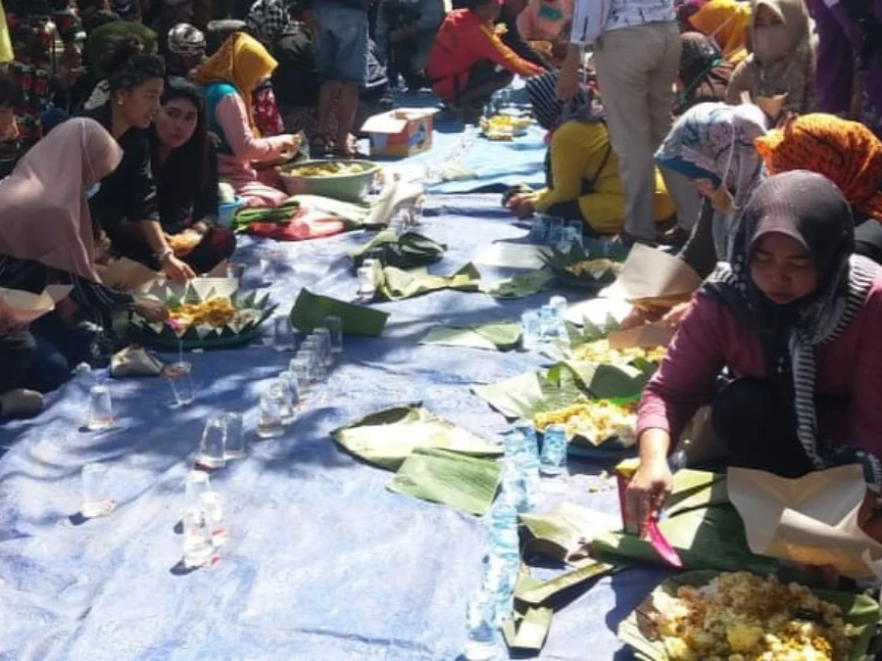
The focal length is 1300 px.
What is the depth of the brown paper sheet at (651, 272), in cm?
394.3
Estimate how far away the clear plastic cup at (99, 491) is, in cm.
331.8
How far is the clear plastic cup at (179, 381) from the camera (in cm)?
416.0
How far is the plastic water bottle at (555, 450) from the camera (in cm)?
351.2
